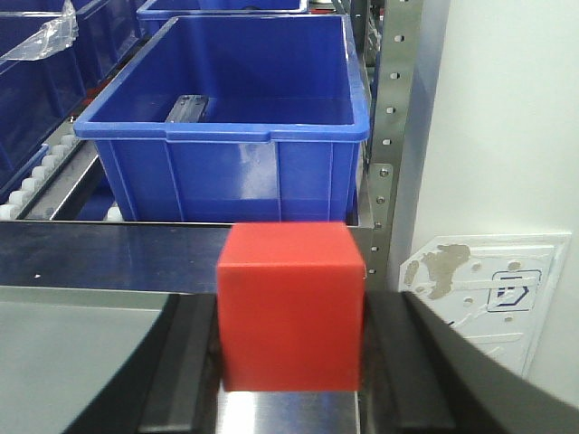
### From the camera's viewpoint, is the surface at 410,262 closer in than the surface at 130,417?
no

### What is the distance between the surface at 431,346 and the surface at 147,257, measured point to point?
49.0 cm or so.

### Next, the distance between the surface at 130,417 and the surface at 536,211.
Just about 88.2 cm.

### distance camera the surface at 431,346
Depth: 8.7 cm.

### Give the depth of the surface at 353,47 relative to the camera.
Estimated at 74.5 cm.

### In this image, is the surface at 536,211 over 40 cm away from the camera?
yes

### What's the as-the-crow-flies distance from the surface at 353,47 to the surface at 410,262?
Looks like 40.5 cm.

